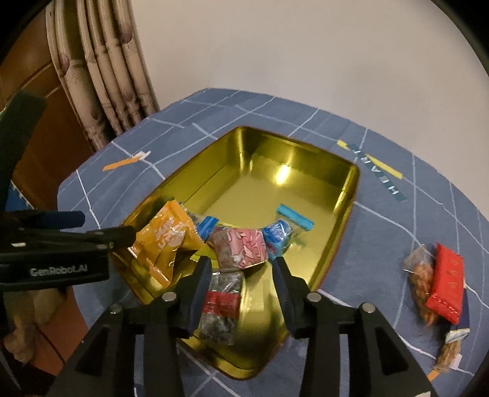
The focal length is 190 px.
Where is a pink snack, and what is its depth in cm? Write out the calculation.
Position in the image: (241, 248)
Edge pixels: (214, 248), (265, 248)
Size in the image = 265 - 214 = 51 px
Actual size ≈ 4.3 cm
Distance = focal length · actual size / size in the image = 190 · 4.3 / 51 = 16.0 cm
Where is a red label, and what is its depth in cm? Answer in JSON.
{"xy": [219, 304], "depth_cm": 12.4}
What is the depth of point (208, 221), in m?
0.196
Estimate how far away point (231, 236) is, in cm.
14.7
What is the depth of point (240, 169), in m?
0.260
